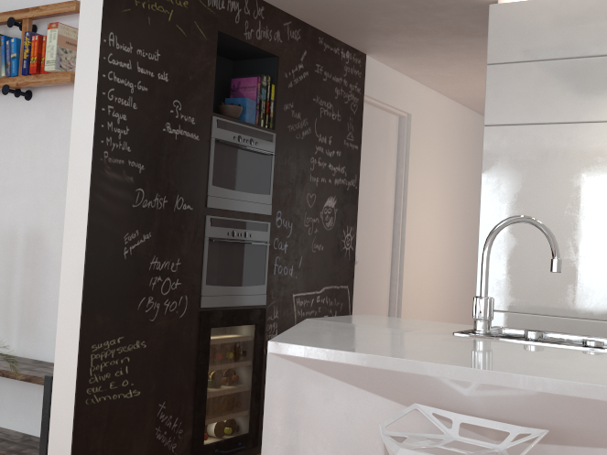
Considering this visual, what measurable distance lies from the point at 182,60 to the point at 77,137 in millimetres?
709

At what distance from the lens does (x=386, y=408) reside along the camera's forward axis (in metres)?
2.27

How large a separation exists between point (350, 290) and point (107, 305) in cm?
226

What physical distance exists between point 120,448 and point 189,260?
0.93 meters

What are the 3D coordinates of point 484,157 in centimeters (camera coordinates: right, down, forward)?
(90, -35, 409)

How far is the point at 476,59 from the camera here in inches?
218

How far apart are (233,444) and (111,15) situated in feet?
7.48

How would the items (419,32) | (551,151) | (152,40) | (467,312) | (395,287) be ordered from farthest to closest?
(467,312) > (395,287) > (419,32) > (551,151) > (152,40)

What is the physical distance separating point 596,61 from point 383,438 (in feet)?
8.35

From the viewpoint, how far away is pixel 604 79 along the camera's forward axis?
382cm

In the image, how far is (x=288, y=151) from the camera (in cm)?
471

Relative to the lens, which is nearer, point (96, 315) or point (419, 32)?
point (96, 315)

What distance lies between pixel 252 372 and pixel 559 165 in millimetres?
1931

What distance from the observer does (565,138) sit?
389 centimetres

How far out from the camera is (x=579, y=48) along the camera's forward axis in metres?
3.88

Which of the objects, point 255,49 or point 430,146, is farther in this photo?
point 430,146

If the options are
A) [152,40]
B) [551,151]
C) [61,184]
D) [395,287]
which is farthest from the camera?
[395,287]

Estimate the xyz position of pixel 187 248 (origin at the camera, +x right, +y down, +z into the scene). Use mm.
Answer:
(-567, 102, 3942)

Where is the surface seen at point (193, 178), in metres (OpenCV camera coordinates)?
(-0.54, -0.24, 3.96)

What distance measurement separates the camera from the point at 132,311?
3625 mm

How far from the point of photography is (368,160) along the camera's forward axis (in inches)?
229

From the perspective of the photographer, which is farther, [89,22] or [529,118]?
[529,118]

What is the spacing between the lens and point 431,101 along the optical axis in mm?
6557
